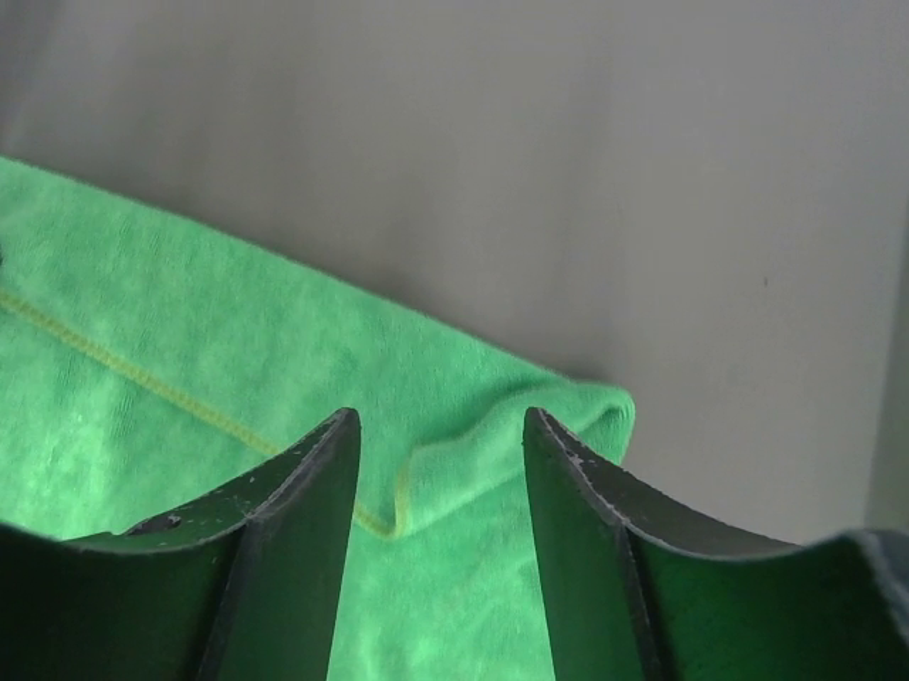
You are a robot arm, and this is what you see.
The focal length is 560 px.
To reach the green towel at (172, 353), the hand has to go left.
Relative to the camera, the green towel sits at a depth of 23.0 cm.
